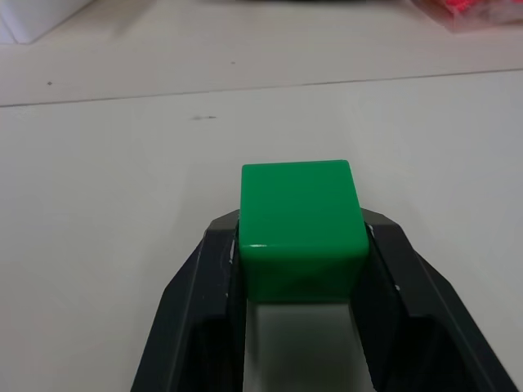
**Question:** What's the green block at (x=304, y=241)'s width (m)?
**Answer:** Roughly 0.028 m

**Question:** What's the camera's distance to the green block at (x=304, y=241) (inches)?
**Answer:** Roughly 2.7 in

